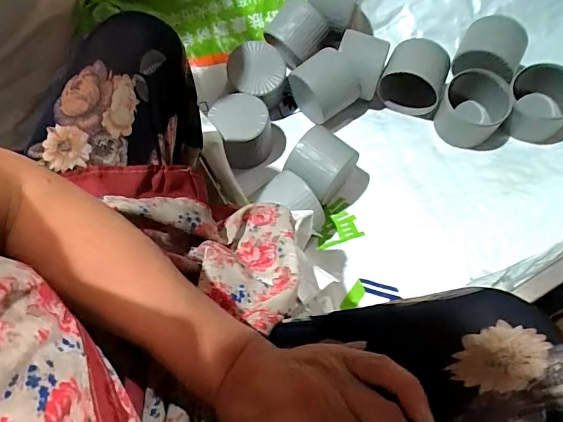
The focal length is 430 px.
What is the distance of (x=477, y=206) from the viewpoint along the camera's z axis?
0.711 meters

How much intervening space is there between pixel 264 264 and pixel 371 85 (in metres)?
0.450

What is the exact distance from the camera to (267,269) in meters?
0.434

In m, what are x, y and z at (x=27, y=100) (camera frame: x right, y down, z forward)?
(-0.471, -0.205, 0.791)

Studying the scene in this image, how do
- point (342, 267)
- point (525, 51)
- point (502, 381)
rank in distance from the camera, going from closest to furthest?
point (502, 381) → point (342, 267) → point (525, 51)

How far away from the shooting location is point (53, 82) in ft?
2.532

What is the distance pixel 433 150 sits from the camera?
0.746 meters

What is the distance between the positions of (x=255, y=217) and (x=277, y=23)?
40.7 cm

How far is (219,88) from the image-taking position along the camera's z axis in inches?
34.91

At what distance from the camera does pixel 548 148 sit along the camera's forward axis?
736mm

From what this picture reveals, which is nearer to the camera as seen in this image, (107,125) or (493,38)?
(107,125)

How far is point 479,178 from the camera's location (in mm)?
731

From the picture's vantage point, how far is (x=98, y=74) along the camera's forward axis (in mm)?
406

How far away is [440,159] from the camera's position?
0.741 m

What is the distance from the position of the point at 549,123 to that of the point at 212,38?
626mm

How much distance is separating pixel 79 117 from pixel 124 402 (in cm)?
26.9

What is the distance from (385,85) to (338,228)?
265 mm

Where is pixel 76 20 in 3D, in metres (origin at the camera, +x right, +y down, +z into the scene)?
(-0.366, -0.340, 0.764)

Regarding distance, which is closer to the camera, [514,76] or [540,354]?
[540,354]

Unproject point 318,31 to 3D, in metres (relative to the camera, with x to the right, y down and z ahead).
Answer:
(0.064, -0.308, 0.732)

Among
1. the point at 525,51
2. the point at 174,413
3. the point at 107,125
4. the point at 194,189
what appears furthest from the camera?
the point at 525,51

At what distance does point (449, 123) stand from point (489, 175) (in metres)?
0.114
